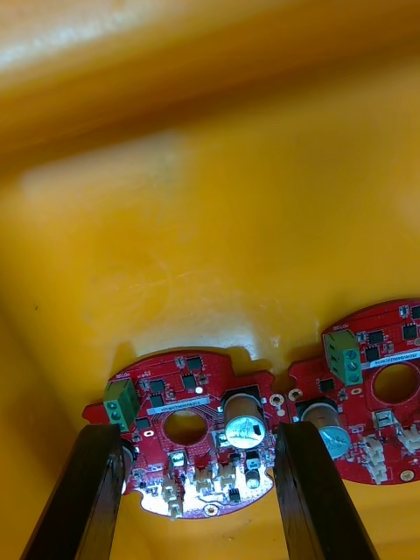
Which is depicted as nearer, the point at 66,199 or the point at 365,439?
the point at 66,199

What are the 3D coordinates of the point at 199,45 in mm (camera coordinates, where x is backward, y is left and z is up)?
(-100, 1, 66)

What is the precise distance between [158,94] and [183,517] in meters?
0.185

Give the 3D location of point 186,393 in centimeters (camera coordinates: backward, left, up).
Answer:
(-14.9, 0.6, -5.3)

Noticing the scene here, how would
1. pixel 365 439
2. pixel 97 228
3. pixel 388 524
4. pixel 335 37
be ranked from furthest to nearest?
pixel 388 524 > pixel 365 439 > pixel 97 228 > pixel 335 37

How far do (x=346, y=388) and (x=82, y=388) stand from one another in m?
0.115

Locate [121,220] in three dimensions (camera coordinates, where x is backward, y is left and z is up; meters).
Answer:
(-0.121, 0.028, 0.018)

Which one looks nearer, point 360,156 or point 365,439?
point 360,156

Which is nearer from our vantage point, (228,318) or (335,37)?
(335,37)

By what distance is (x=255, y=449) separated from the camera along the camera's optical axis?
0.154 metres

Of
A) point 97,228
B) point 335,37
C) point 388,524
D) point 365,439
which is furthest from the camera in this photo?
point 388,524

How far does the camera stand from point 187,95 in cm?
10.5

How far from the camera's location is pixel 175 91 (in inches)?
4.13

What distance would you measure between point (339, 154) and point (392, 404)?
10.8 centimetres

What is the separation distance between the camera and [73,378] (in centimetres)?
14.9

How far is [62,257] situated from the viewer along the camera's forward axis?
0.414ft

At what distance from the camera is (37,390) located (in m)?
0.144

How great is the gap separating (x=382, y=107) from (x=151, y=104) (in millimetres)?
72

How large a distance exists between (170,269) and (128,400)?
0.192 ft

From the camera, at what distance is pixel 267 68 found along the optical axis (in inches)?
4.03

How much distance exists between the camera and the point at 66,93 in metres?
0.105

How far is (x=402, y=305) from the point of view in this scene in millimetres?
134
